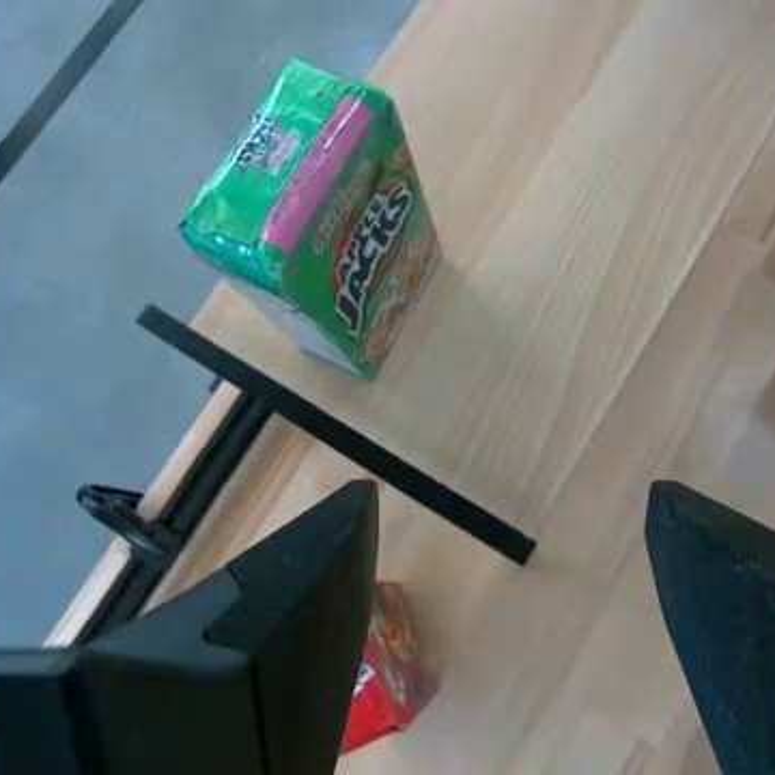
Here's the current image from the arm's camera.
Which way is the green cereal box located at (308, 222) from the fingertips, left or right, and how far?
Should be 5.7 centimetres to the left.
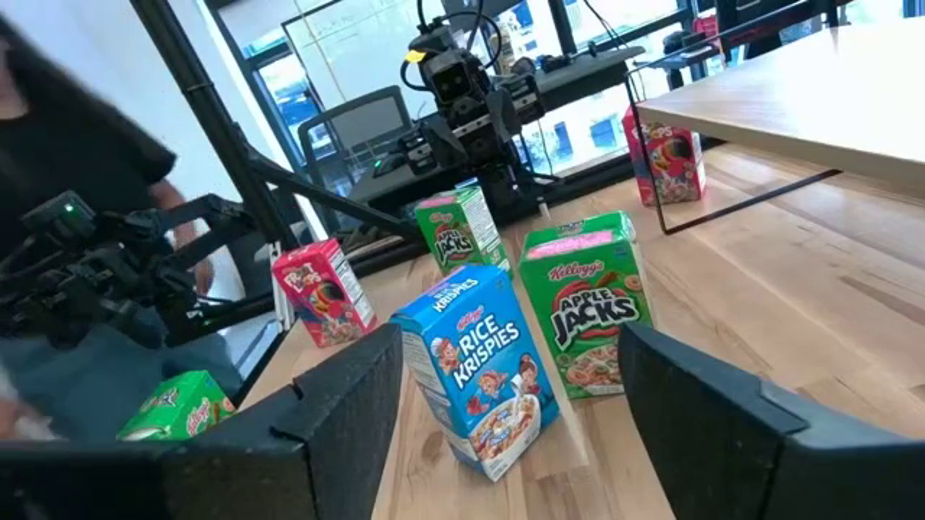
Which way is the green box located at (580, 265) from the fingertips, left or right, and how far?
Should be 5.7 centimetres to the right.
